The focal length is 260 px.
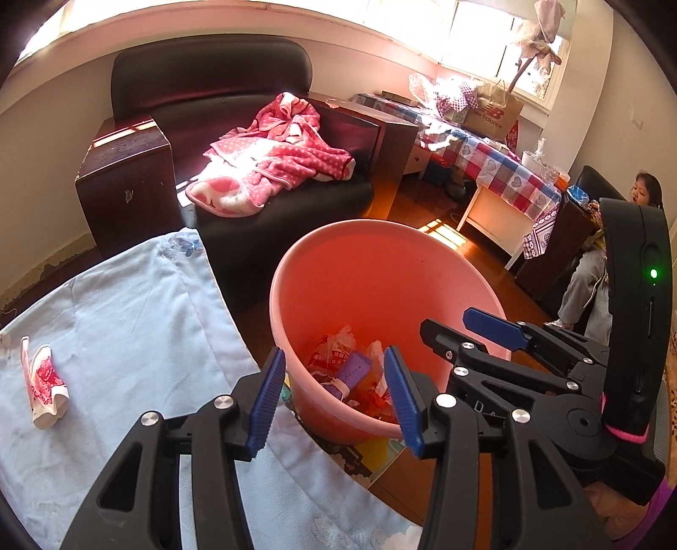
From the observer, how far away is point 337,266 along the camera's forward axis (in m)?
0.29

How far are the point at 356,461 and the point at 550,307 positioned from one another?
1279 millimetres

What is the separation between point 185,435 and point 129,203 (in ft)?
1.42

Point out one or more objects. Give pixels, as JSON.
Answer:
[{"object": "red-and-white wrapper", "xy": [45, 383]}]

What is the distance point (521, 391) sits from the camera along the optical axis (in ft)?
0.27

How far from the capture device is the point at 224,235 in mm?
495

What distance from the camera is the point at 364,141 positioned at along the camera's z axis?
68.0cm

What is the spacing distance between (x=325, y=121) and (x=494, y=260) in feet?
3.66

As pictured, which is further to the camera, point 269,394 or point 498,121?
point 498,121

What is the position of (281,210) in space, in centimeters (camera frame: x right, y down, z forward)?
(-12.6, -17.7, 57.0)

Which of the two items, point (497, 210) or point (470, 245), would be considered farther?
point (470, 245)

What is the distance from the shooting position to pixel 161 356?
172mm

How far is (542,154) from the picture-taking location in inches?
36.49

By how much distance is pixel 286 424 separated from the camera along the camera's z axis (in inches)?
6.61

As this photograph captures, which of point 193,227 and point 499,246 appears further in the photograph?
point 499,246

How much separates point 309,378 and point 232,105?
0.94 meters

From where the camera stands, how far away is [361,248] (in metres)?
0.29

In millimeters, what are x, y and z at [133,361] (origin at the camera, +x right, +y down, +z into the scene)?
(-172, 63, 166)
